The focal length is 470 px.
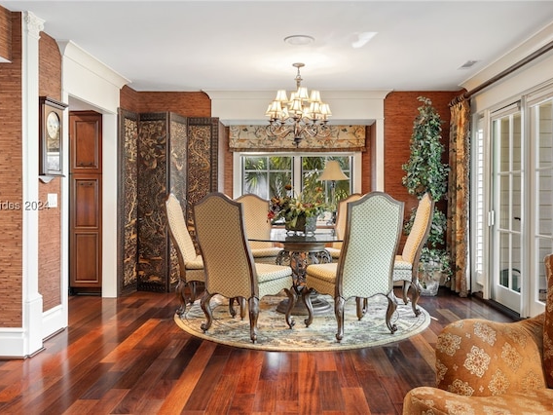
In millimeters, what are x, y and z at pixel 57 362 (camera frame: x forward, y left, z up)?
(3318, 1513, -1075)

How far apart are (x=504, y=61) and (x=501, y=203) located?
4.70 ft

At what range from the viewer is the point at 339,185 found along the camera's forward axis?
690 cm

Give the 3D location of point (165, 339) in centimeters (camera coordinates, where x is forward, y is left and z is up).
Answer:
(387, 90, -107)

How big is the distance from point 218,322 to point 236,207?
4.34 feet

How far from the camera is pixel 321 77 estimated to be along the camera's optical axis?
5.45 meters

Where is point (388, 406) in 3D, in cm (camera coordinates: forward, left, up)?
(257, -61, -108)

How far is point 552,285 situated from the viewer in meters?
1.90

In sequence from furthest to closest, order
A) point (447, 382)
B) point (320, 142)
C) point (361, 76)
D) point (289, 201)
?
1. point (320, 142)
2. point (361, 76)
3. point (289, 201)
4. point (447, 382)

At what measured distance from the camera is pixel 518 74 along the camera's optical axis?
443 centimetres

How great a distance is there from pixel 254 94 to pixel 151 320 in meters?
3.20

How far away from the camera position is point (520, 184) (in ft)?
14.8

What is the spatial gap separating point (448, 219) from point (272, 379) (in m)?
3.68

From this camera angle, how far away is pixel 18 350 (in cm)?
347

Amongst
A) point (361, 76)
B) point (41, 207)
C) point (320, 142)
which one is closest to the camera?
point (41, 207)

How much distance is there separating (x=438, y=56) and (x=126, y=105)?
3.63 m

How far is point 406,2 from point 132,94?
3862mm

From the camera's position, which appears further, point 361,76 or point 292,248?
point 361,76

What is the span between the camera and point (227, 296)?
12.6 feet

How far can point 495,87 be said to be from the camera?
196 inches

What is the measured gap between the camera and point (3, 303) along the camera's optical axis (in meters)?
3.55

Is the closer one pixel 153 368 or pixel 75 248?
pixel 153 368

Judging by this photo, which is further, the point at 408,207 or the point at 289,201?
the point at 408,207
